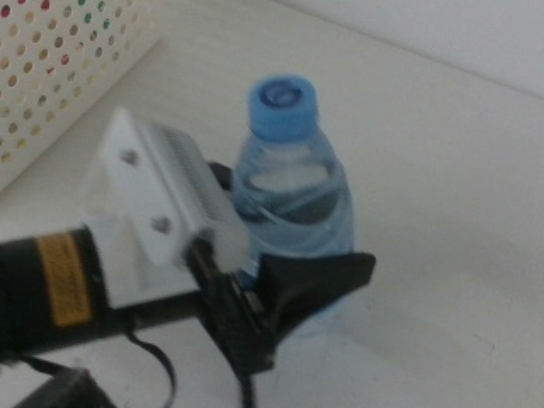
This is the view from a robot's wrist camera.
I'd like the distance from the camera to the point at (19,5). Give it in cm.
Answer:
51 cm.
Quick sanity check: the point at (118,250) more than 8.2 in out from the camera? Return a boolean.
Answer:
True
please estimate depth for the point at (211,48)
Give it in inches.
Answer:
26 in.
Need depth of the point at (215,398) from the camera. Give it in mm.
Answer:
446 mm.
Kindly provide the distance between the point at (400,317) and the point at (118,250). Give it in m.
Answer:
0.21 m.
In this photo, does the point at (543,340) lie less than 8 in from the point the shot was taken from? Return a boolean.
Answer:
False
